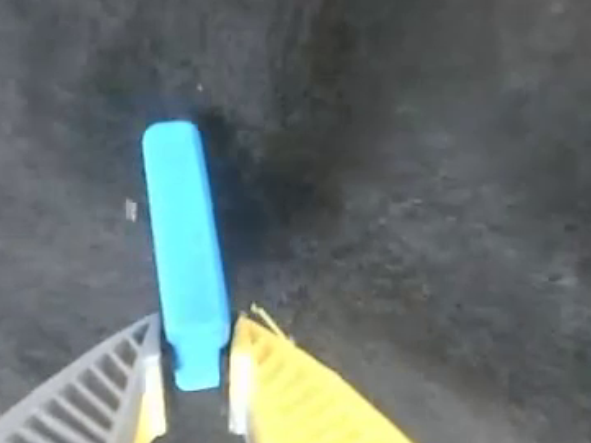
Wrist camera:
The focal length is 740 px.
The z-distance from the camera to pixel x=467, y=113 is 12.6 cm.
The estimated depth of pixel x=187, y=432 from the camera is 15.1 cm.
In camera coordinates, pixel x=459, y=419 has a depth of 15.3 cm.
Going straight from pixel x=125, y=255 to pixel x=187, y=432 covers 4.2 cm.
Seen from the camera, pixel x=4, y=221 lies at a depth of 12.9 cm.
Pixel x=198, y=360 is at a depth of 11.9 cm.
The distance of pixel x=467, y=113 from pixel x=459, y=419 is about 6.3 cm.
